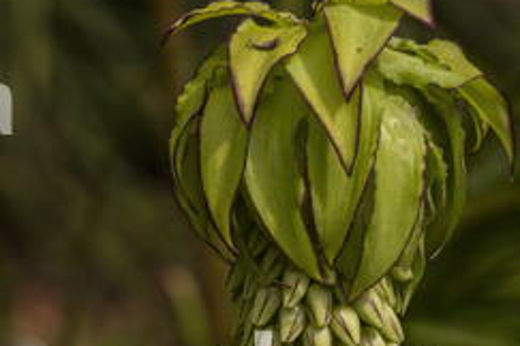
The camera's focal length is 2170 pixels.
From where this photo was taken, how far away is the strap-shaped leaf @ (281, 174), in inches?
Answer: Its depth is about 18.5 in.
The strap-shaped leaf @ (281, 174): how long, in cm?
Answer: Approximately 4.3 cm.
